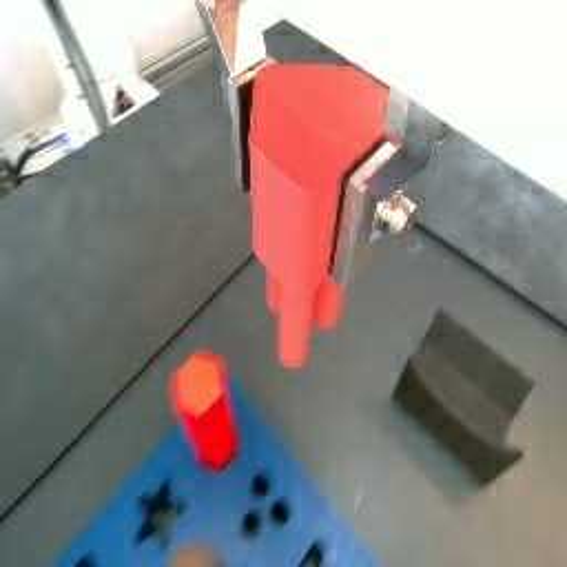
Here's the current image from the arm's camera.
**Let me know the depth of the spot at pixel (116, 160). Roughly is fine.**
0.42 m.

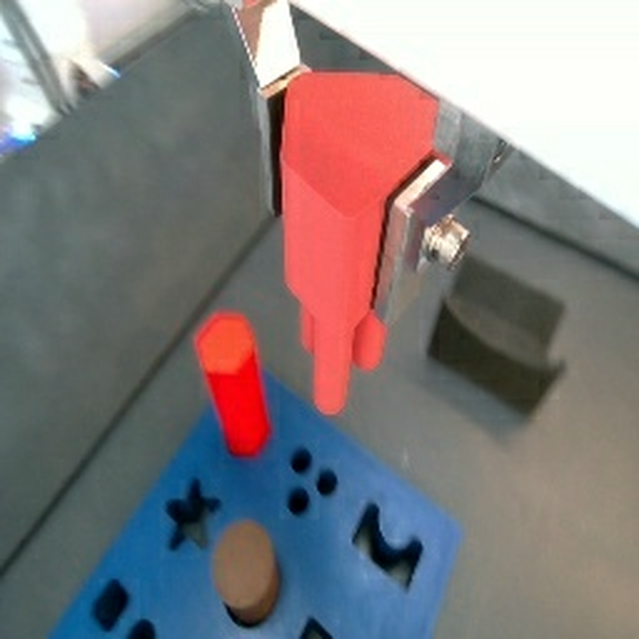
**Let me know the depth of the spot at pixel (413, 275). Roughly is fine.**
0.14 m.

